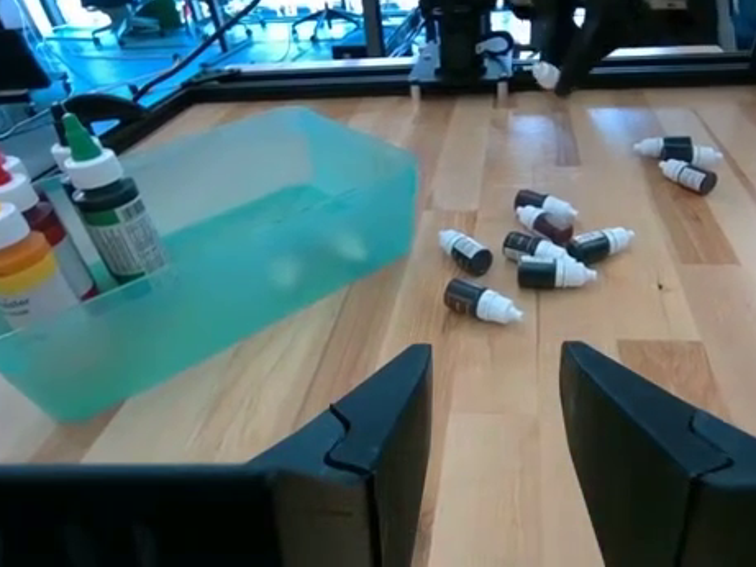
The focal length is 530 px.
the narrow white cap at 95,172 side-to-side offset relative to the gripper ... 22 cm to the left
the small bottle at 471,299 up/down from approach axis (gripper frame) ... 6 cm down
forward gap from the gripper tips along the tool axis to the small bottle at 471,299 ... 19 cm
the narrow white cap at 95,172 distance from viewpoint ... 31 cm
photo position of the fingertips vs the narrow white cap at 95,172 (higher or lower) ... lower
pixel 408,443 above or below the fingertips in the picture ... below
